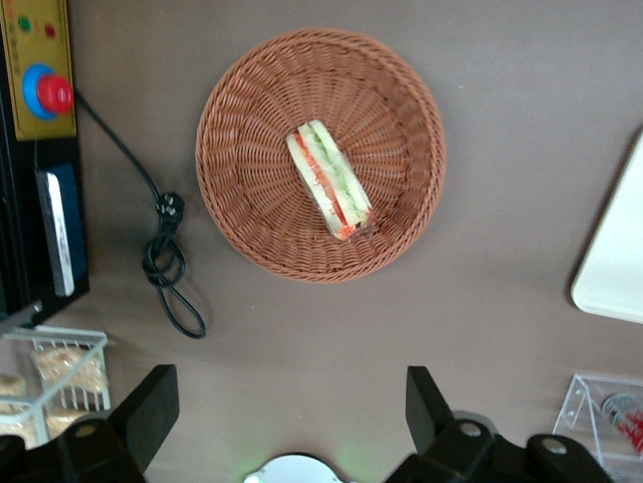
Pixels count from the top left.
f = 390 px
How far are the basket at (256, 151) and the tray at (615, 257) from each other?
49.3cm
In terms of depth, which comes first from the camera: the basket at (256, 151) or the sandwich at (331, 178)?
the sandwich
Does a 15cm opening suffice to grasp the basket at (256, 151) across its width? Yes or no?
no
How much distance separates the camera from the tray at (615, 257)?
51.6cm
